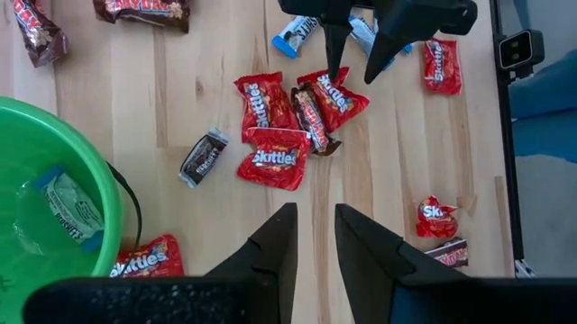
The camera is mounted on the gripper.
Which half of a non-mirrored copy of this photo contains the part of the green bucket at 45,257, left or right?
left
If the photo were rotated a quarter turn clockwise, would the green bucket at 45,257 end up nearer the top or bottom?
top
